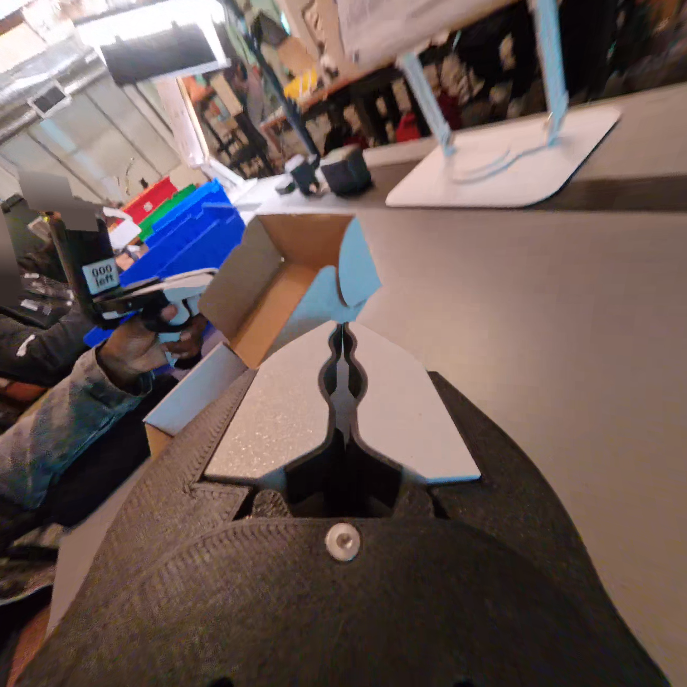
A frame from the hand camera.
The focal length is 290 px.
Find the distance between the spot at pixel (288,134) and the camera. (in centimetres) It's about 437 centimetres away.
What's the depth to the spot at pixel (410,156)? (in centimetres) It's roughly 50 centimetres from the lens.
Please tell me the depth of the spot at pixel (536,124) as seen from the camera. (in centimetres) Roughly 36 centimetres.
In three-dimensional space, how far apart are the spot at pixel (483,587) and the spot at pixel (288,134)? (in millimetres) My estimate is 5452 millimetres.
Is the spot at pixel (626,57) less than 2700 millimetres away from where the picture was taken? Yes.
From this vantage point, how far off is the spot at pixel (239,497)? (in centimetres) Around 6 centimetres.
